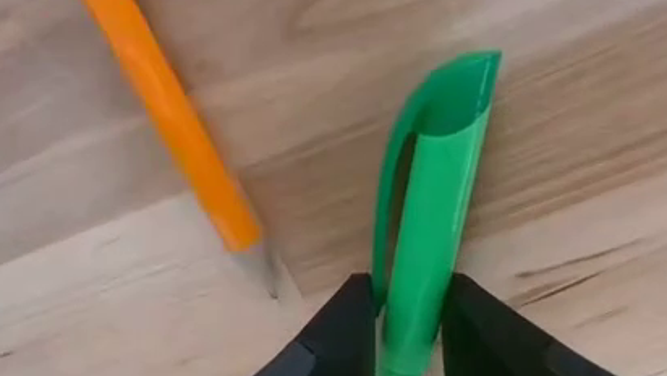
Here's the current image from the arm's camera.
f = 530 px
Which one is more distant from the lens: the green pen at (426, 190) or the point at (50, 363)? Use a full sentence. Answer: Between the green pen at (426, 190) and the point at (50, 363), the object deeper in the scene is the point at (50, 363).
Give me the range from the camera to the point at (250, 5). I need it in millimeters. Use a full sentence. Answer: The camera is separated from the point at (250, 5) by 93 mm.
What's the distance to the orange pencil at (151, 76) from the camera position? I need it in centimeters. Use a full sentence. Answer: From the viewpoint of this photo, the orange pencil at (151, 76) is 9.3 cm away.
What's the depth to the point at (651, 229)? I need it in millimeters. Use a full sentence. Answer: The point at (651, 229) appears at a camera distance of 107 mm.
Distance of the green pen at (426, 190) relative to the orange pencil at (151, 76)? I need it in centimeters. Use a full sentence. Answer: A straight line from the orange pencil at (151, 76) to the green pen at (426, 190) would be 5.2 cm long.
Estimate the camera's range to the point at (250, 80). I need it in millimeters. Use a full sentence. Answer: Looking through the camera, the point at (250, 80) is about 98 mm away.
